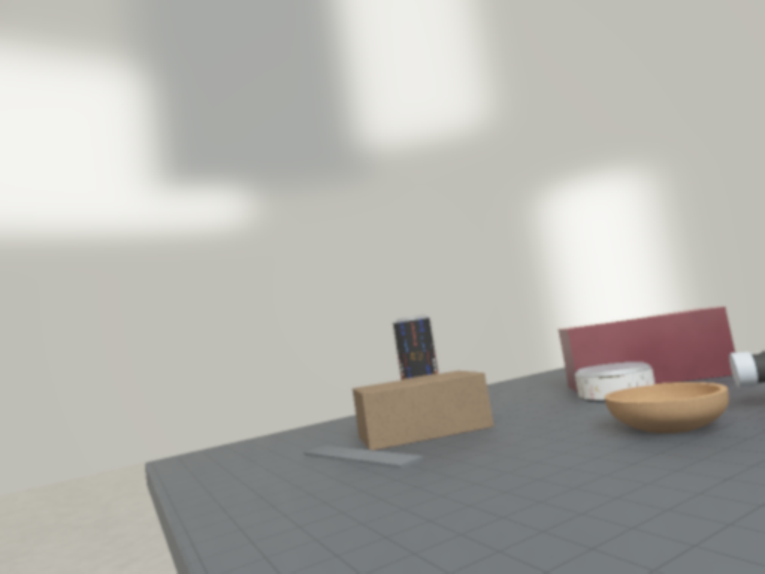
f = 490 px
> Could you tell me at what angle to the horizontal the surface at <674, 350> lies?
~90°
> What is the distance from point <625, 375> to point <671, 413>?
~186 millimetres
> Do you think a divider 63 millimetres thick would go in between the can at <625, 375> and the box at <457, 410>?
yep
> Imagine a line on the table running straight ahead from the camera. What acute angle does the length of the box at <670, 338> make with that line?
~81°
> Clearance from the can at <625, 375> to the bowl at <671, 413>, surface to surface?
~95 millimetres
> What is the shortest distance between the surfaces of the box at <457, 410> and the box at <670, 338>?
~163 millimetres
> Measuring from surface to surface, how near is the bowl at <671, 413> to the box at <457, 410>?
~121 millimetres
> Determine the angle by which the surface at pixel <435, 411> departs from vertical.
~0°
